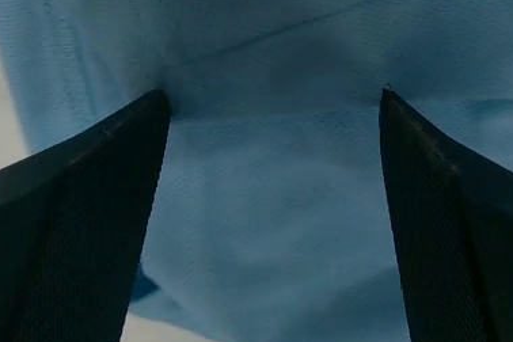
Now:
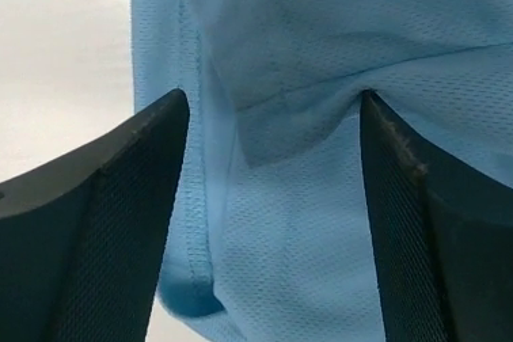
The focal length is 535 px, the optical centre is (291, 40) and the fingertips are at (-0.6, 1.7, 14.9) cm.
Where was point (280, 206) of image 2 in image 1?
[197, 178]
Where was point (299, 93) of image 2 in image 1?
[186, 70]
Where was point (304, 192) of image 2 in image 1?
[217, 160]
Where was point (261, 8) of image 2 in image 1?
out of view
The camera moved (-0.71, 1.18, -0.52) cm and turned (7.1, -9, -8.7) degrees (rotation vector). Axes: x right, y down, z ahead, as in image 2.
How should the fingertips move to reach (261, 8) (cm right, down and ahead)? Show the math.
In image 1: out of view, so can't triangulate
Estimated depth ≈ 14.5 cm
Right of the camera = (x - centre x) * depth / focal length = (261 - 291) * 14.5 / 535 = -0.8 cm
Down from the camera = (y - centre y) * depth / focal length = (8 - 40) * 14.5 / 535 = -0.9 cm
From the fingertips = (right, down, depth) - fingertips = (-0.8, -0.9, 14.5) - (-0.6, 1.7, 14.9) = (-0.2, -2.6, -0.4) cm
Between the fingers? no
